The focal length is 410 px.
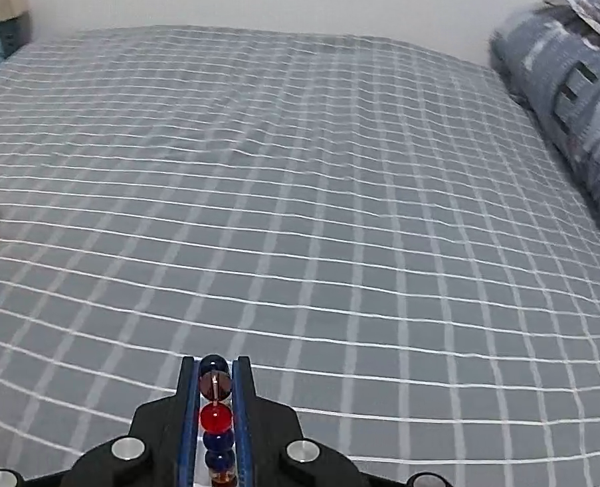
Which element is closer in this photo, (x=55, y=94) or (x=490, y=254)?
(x=490, y=254)

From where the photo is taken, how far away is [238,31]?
100.9 centimetres

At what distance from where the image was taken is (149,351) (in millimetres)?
326

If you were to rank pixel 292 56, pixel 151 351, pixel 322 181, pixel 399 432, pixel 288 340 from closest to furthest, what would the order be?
1. pixel 399 432
2. pixel 151 351
3. pixel 288 340
4. pixel 322 181
5. pixel 292 56

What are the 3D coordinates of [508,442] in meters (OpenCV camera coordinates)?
(0.190, 0.164, 0.292)

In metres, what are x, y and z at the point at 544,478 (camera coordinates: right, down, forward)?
(0.225, 0.192, 0.266)

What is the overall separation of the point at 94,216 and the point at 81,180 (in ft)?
0.341

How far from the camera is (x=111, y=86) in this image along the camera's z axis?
0.799m

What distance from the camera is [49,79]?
0.819m

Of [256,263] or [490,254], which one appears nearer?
[256,263]

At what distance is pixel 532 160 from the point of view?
74.0 centimetres

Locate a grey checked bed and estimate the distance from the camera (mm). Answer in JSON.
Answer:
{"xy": [276, 209], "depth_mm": 515}

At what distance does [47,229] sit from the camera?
0.436m

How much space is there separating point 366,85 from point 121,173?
22.43 inches

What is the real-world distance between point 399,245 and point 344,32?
0.794m

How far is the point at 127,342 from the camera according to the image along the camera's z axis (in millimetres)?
330

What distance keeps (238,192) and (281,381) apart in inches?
11.36

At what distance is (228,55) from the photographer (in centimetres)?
91.7
